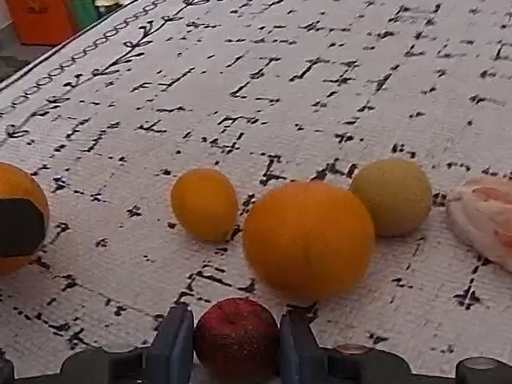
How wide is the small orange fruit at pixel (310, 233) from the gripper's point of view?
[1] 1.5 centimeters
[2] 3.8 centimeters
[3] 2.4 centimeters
[2]
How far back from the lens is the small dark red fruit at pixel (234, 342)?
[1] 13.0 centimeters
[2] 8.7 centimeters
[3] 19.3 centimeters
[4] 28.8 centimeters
[1]
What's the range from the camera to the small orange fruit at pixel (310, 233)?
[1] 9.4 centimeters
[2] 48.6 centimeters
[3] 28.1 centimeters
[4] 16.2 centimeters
[4]
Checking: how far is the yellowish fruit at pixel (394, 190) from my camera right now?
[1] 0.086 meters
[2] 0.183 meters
[2]
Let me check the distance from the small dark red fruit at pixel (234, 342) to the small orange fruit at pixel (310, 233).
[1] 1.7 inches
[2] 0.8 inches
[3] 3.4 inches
[1]
